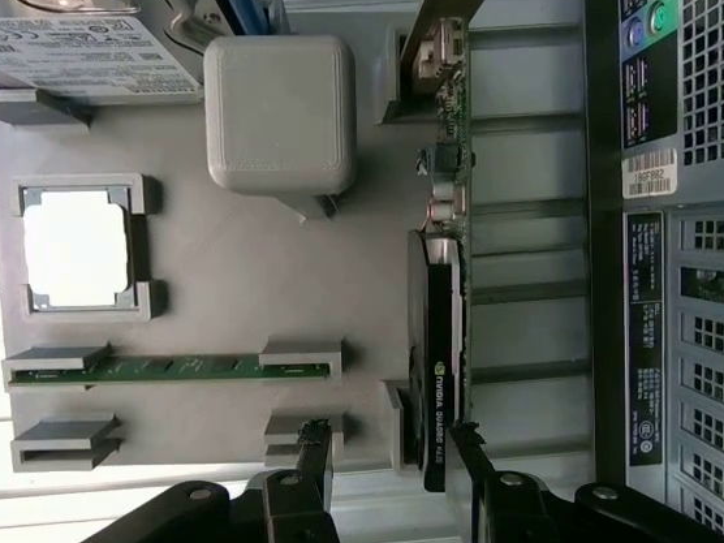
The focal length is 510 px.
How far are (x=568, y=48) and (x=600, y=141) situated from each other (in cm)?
4.8

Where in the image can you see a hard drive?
(61,35)

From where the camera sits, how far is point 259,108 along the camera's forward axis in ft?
0.32

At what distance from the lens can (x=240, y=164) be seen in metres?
0.10

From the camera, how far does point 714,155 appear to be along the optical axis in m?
0.17

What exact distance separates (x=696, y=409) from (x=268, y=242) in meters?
0.20

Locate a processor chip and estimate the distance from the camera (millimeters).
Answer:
(74,246), 220 millimeters

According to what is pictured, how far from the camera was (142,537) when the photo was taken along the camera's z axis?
8.2 cm

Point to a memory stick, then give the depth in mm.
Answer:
[167, 367], 225 mm

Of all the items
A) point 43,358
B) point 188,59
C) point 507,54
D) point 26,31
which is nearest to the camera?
point 26,31

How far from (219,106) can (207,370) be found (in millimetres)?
150

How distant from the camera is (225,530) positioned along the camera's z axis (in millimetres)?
94

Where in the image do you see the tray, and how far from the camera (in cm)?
(233,257), 23.9 cm

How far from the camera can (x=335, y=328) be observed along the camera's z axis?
0.24m

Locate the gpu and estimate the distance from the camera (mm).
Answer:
[442,349], 168 mm

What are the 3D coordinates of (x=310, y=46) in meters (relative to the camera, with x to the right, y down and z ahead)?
(-0.010, -0.042, 0.097)

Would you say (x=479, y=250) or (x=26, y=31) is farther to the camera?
(x=479, y=250)

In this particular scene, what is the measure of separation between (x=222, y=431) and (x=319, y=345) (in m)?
0.07

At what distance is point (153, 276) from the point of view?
0.780 feet

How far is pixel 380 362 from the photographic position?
9.61 inches

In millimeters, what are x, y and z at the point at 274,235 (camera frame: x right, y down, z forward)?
(-41, -17, 239)

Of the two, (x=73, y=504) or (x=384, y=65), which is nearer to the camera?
(x=384, y=65)
